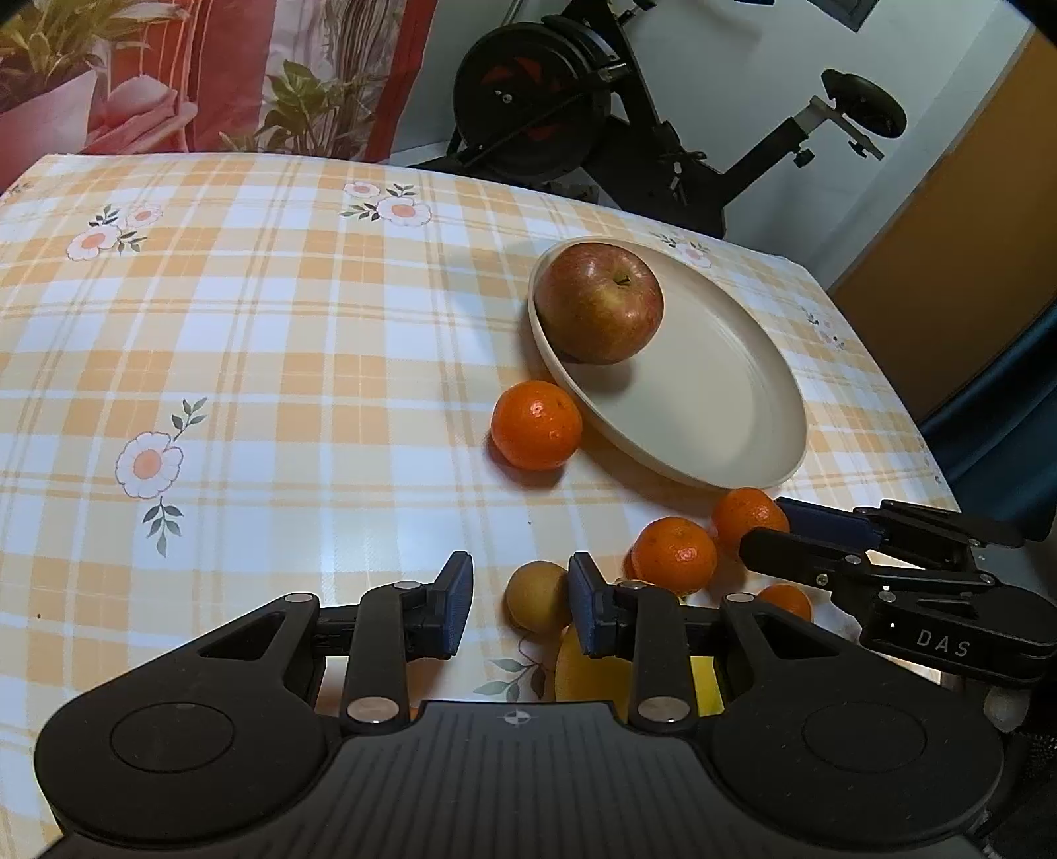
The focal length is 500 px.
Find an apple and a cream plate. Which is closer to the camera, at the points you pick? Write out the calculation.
Apple: pixel (600, 302), depth ~ 22.1 cm
Cream plate: pixel (706, 407), depth ~ 28.8 cm
Comparison: 22.1 < 28.8
Closer to the camera: apple
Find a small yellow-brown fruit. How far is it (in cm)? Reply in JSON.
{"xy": [537, 589], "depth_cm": 16.3}
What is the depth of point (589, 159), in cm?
114.1
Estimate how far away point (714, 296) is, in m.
0.338
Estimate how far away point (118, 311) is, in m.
0.184
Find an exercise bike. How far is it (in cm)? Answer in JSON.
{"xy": [534, 88], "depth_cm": 102.4}
